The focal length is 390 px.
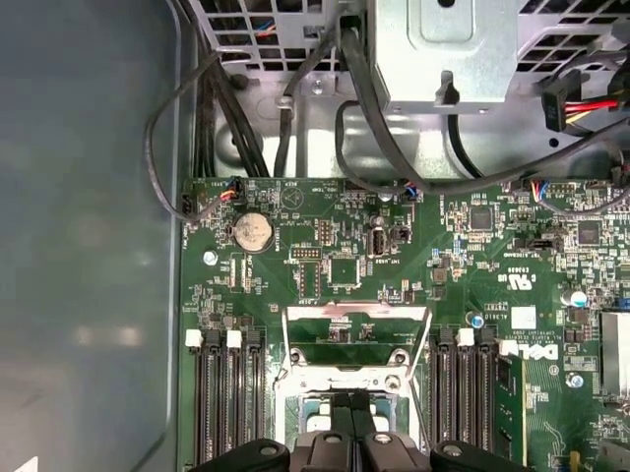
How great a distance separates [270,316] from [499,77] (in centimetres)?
15.1

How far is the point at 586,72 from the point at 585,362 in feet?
0.530

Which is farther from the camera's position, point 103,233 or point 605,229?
point 605,229

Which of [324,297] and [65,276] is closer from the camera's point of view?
[65,276]

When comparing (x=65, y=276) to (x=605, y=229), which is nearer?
(x=65, y=276)

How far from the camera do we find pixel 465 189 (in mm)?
202

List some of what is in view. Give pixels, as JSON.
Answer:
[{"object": "cpu cover", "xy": [335, 311]}]

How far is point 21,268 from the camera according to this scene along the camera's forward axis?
0.105 m

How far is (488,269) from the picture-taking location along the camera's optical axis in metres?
0.209

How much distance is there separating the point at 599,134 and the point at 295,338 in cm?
18.5

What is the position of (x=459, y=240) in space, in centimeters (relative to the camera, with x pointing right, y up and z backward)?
(7.8, 0.1, -21.0)

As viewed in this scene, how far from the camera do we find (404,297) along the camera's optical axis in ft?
0.685

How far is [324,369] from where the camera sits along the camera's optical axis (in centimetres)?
19.2

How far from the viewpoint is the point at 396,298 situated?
0.686ft

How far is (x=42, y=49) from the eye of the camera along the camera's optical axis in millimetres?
114

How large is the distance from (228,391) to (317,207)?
0.109 m

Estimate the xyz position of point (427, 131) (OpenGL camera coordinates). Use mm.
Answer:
(66, 64, -227)

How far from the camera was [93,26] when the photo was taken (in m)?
0.137
